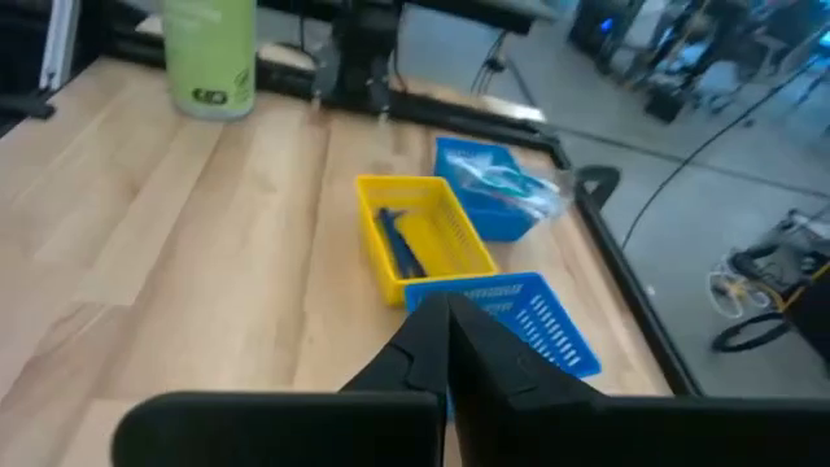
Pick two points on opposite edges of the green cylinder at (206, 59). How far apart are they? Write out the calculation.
Actual size ≈ 10.3 cm
Edges: (166, 59), (254, 59)
Apparent size = 254 - 166 = 88 px
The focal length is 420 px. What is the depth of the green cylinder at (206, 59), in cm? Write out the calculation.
Depth = focal length * actual size / apparent size = 420 * 10.3 / 88 = 49.2 cm
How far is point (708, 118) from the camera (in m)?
4.191
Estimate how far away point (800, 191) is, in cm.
342.3
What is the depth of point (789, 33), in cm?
385.6
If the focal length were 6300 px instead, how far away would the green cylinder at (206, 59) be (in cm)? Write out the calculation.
Depth = focal length * actual size / apparent size = 6300 * 10.3 / 88 = 737.4 cm
